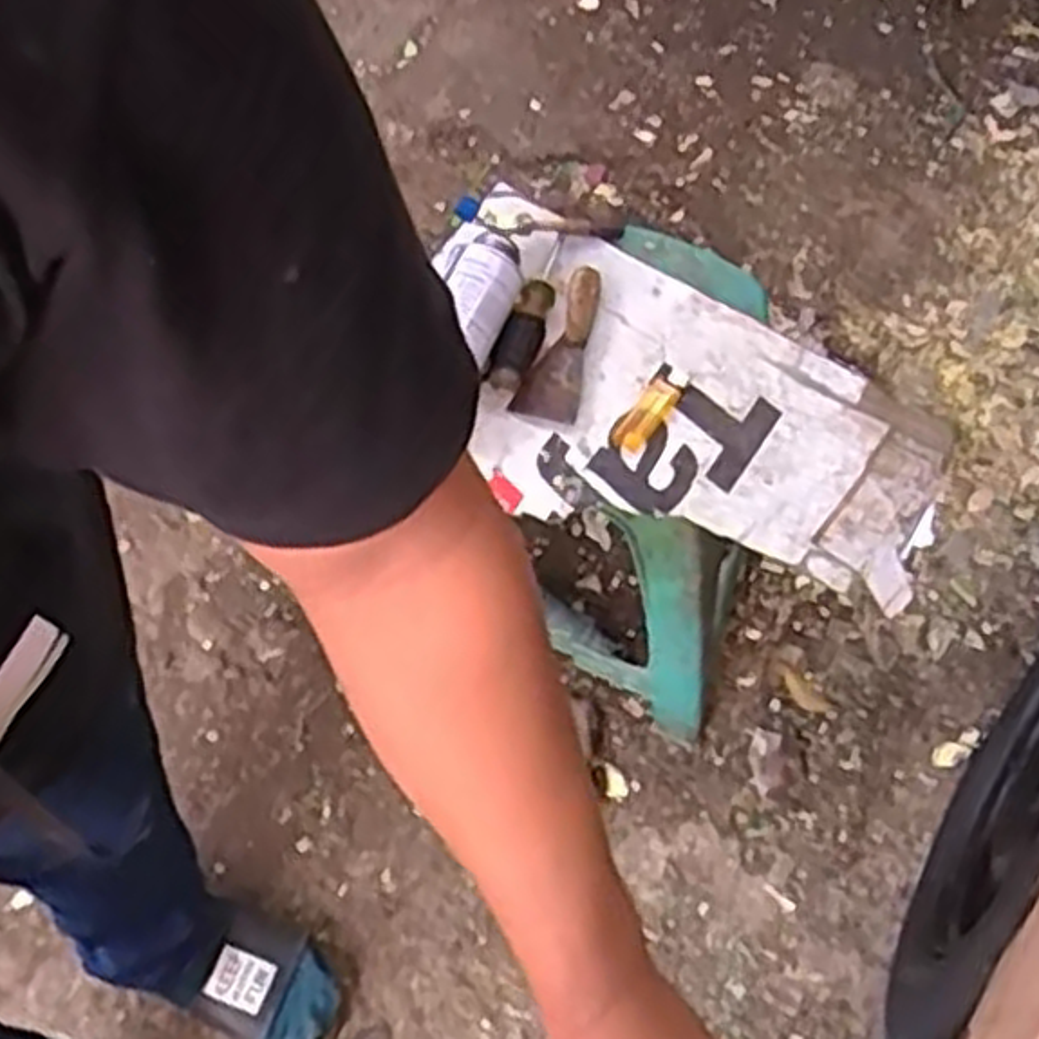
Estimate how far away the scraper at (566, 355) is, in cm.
97.6
